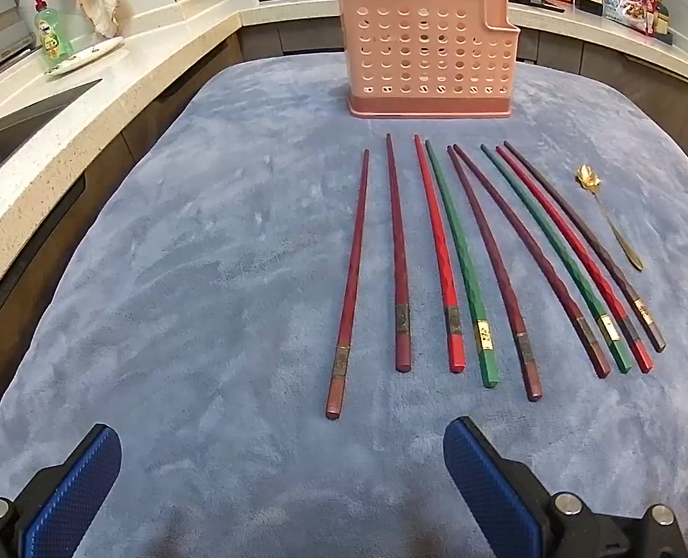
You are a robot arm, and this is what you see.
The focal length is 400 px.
distance camera to the blue plush cloth at column 182, row 289	248 millimetres.
farther of the small gold spoon at column 609, row 215 and the pink perforated utensil holder at column 429, row 52	The pink perforated utensil holder.
straight-line distance the pink perforated utensil holder at column 429, row 52 to the blue plush cloth at column 182, row 289	316 millimetres.
the spot at column 151, row 404 or the spot at column 302, row 490 nearer camera	The spot at column 302, row 490.
the small gold spoon at column 609, row 215 → the spot at column 13, row 556 length	401 millimetres.
the spot at column 13, row 556 depth estimate	40 millimetres.
